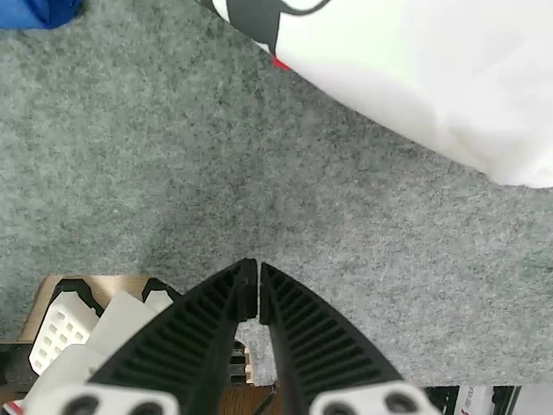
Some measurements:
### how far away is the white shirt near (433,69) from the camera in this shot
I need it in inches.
4.7 in

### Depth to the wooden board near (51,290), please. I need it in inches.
9.8 in

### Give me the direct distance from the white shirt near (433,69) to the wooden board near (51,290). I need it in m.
0.248 m

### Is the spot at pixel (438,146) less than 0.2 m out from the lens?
yes

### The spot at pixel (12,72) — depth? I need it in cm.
19.6 cm

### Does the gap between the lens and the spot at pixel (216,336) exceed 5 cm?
yes

